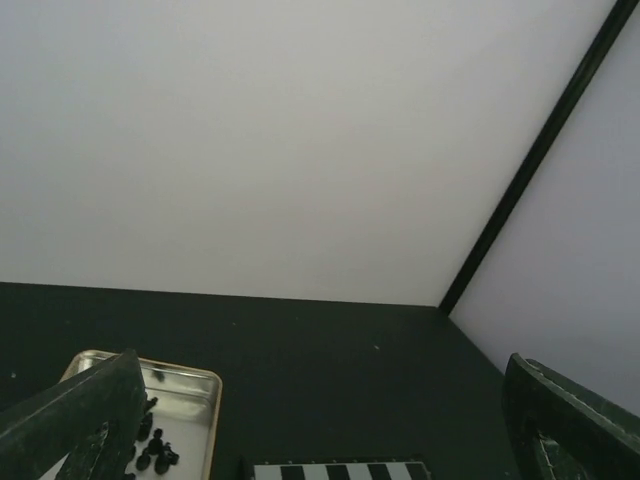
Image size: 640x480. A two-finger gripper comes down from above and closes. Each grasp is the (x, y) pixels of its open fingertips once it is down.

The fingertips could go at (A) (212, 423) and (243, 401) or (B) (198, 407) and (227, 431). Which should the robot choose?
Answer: B

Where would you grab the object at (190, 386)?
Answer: [[203, 407], [223, 397]]

